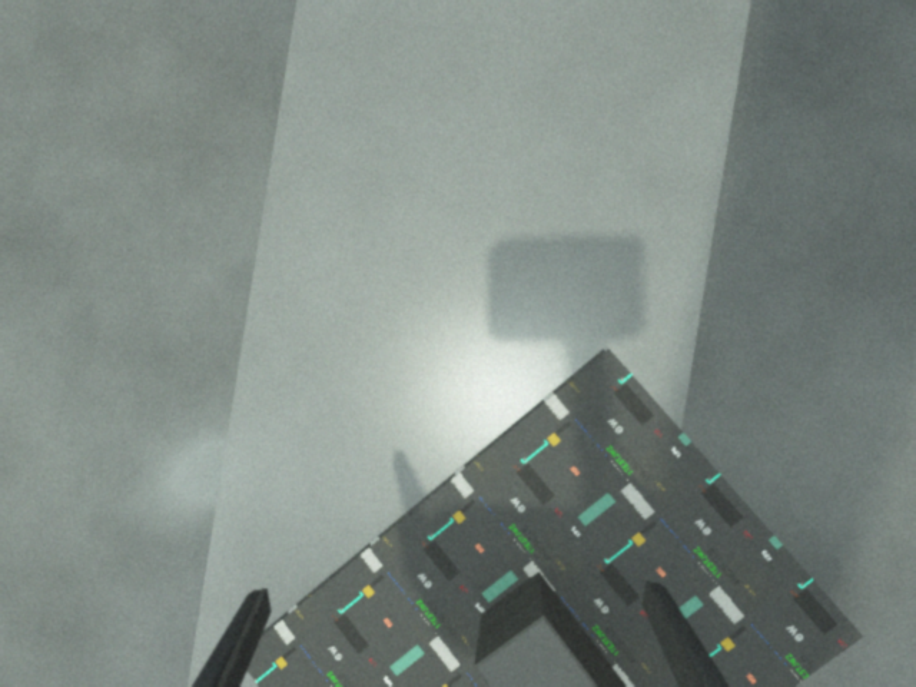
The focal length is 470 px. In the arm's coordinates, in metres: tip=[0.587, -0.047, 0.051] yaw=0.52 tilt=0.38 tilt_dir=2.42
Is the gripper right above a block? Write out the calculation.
Block: pixel (538, 643)
Going straight down, the gripper lands at: (483, 485)
Gap right in the picture ≈ 0.020 m
Gap up in the picture ≈ -0.043 m
Picture right, in the arm's axes = (cos(yaw), sin(yaw)) = (cos(0.52), sin(0.52)) = (0.868, 0.497)
Picture up, in the arm's axes = (-sin(yaw), cos(yaw)) = (-0.497, 0.868)
Move = gap right × picture right + gap up × picture up = 0.020 × (0.868, 0.497) + (-0.043) × (-0.497, 0.868) = (0.039, -0.027) m
New position = tip + move = (0.587, -0.047) + (0.039, -0.027) = (0.626, -0.074) m
Distance to move = √(0.039² + (-0.027)²) = 0.047 m
Lined up (within 0.02 m)? 0.047 ≥ 0.02, so no
